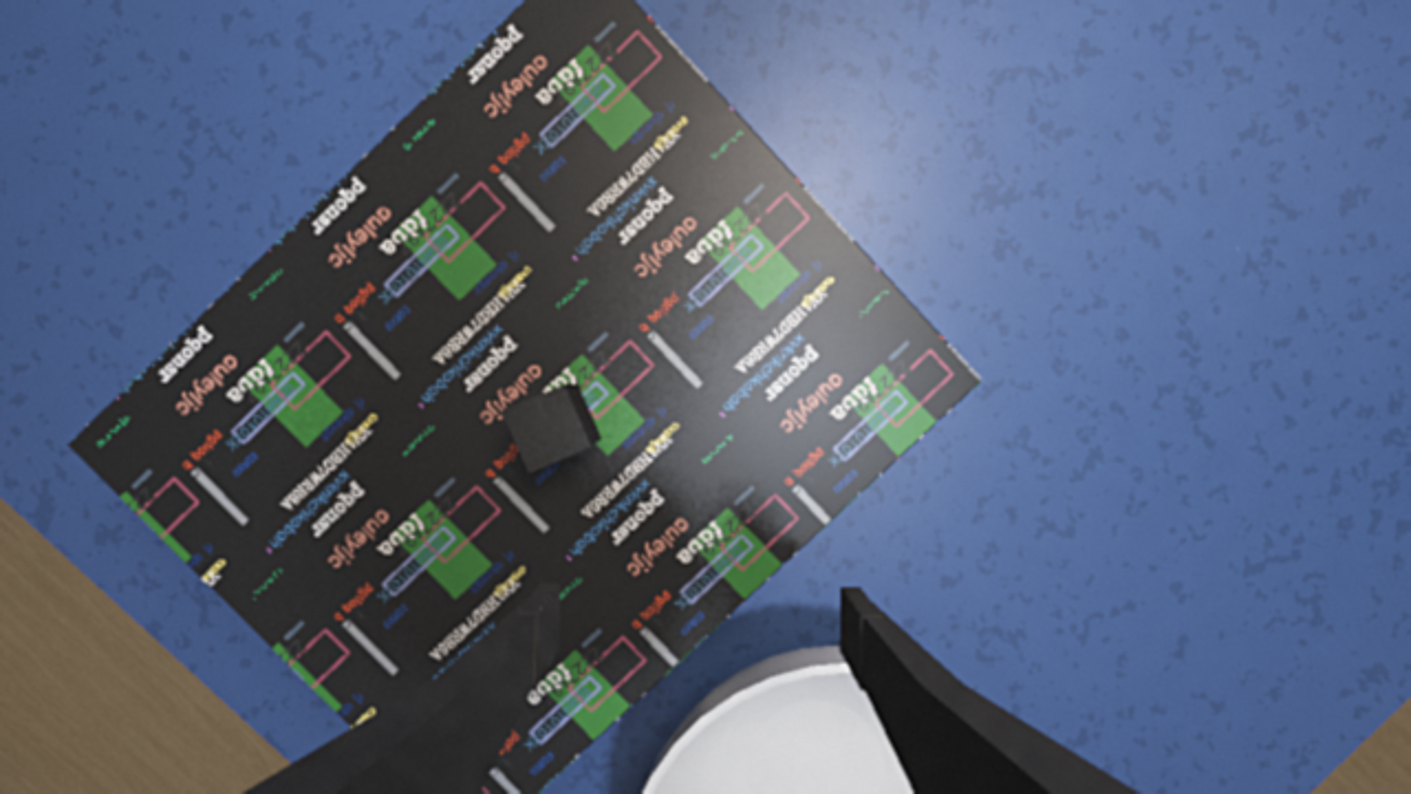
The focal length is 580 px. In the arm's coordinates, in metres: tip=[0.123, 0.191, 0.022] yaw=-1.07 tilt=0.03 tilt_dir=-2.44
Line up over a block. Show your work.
Block: at (552, 426)
Spot straight below the gripper: (699, 559)
Offset right in the picture ≈ -0.045 m
Offset up in the picture ≈ 0.046 m
Picture right, in the arm's axes = (cos(yaw), sin(yaw)) = (cos(-1.07), sin(-1.07)) = (0.480, -0.877)
Picture up, in the arm's axes = (-sin(yaw), cos(yaw)) = (0.877, 0.480)
Move = offset right × picture right + offset up × picture up = -0.045 × (0.480, -0.877) + 0.046 × (0.877, 0.480) = (0.019, 0.062) m
New position = tip + move = (0.123, 0.191) + (0.019, 0.062) = (0.142, 0.253) m
Length of the move = √(0.019² + 0.062²) = 0.065 m
Already lined up (within 0.02 m)? 0.065 ≥ 0.02, so no
